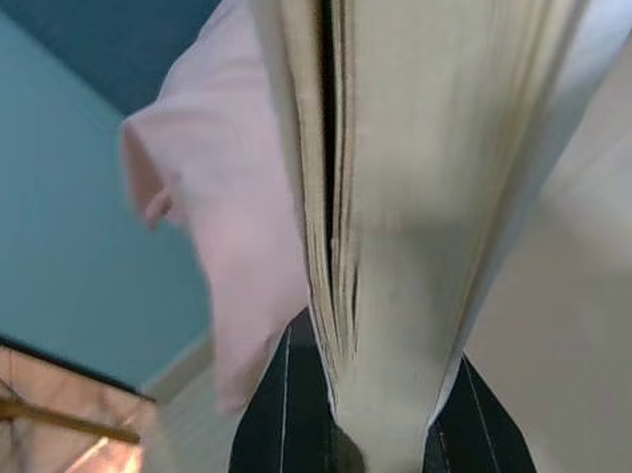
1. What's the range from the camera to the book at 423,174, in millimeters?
From where the picture was taken, the book at 423,174 is about 55 millimeters away.
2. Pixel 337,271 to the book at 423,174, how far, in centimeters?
The Euclidean distance from pixel 337,271 to the book at 423,174 measures 1.5 centimeters.
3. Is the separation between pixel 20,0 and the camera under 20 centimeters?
No.
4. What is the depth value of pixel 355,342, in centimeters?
Pixel 355,342 lies at roughly 6.3 centimeters from the camera.
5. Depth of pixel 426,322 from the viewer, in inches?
The estimated depth of pixel 426,322 from the camera is 2.4 inches.
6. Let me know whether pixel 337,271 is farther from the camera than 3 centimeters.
Yes.
